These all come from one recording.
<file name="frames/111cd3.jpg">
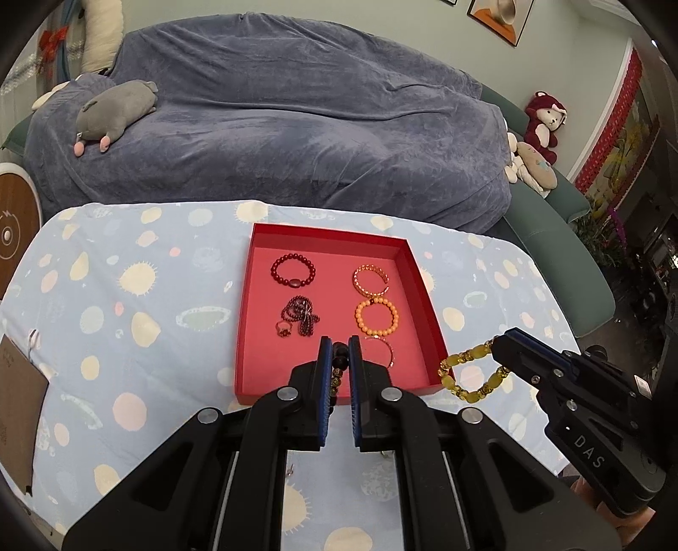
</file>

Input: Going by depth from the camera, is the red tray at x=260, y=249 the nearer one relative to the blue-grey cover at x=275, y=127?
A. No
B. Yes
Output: B
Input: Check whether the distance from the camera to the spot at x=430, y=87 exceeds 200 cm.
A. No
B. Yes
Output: A
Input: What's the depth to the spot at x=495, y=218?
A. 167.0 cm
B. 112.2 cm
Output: B
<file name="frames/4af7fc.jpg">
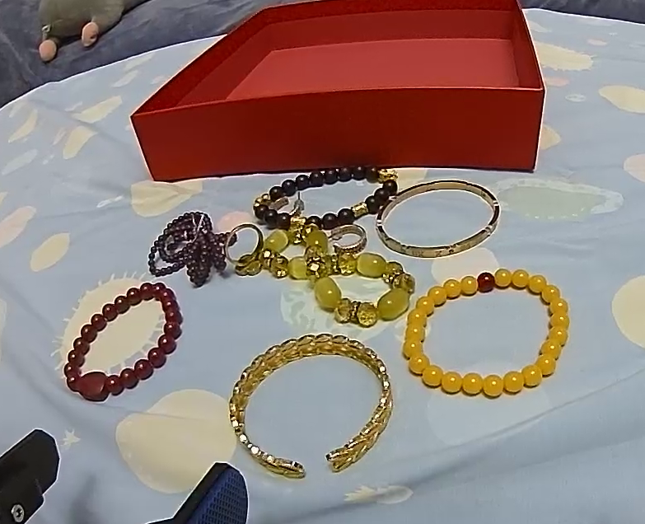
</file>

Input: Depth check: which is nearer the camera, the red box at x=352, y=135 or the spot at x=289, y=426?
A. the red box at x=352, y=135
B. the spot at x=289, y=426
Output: B
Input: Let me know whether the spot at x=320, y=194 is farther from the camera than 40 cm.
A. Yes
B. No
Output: B
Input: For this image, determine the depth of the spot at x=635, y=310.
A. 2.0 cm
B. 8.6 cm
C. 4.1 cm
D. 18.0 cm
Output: D
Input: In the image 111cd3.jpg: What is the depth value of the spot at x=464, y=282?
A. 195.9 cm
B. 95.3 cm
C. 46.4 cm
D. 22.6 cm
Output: C
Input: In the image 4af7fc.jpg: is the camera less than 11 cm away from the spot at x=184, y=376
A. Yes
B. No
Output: B
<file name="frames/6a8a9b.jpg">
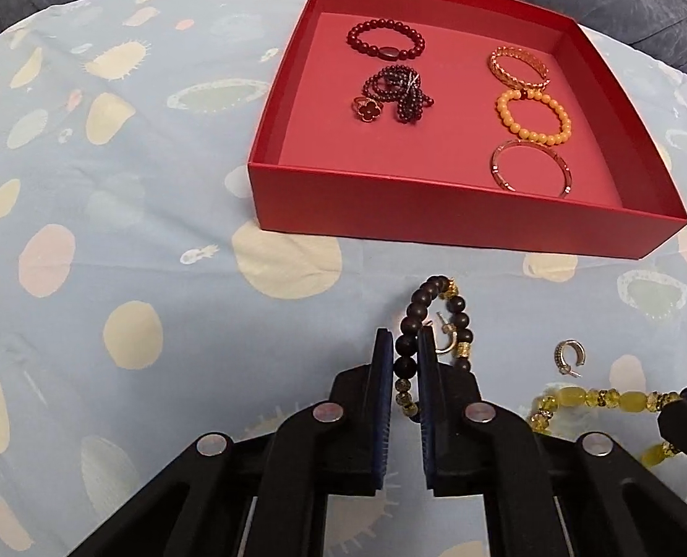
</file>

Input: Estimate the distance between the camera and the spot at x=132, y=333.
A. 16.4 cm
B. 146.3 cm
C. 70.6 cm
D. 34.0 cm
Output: A
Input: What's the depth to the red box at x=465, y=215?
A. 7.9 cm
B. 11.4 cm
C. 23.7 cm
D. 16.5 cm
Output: D
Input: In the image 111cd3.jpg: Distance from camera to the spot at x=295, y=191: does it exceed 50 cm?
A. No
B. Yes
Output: B
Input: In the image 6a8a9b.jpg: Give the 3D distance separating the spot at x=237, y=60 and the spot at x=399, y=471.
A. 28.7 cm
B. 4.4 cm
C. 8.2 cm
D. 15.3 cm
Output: A
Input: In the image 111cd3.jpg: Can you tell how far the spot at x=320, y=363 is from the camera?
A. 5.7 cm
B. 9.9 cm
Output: B
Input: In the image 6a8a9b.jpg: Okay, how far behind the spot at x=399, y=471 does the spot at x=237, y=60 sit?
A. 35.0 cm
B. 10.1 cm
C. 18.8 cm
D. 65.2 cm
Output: B
